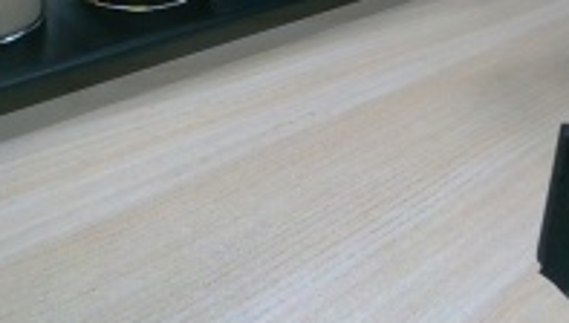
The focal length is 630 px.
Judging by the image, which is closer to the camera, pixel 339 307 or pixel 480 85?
pixel 339 307

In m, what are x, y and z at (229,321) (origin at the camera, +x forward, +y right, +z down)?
(0.142, -0.013, 0.035)

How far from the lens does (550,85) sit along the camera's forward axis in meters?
0.254

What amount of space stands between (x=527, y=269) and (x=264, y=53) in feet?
0.388

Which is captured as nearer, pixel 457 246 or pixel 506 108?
pixel 457 246

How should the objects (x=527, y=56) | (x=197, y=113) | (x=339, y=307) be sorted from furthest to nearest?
(x=527, y=56) > (x=197, y=113) > (x=339, y=307)

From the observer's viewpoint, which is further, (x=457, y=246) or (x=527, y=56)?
(x=527, y=56)

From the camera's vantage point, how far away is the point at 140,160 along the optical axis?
0.178m

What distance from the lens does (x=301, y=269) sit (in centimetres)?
15.8

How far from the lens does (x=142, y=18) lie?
9.32 inches

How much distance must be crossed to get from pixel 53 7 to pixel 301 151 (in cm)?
11.6

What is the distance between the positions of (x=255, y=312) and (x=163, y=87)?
9.3cm

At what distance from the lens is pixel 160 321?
13.9 centimetres

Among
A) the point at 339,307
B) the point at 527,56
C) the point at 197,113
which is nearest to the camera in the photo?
the point at 339,307

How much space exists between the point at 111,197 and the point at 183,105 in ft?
0.162

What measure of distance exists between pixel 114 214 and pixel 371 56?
132 mm

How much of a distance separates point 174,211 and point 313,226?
0.037 meters

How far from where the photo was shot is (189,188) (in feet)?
0.566

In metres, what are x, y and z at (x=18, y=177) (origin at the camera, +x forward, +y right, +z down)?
(0.164, -0.072, 0.005)

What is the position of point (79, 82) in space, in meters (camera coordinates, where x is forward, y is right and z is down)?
(0.199, -0.068, -0.026)

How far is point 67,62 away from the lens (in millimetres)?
190

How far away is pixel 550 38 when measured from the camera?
0.290 metres

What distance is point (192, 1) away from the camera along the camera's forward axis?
0.830ft
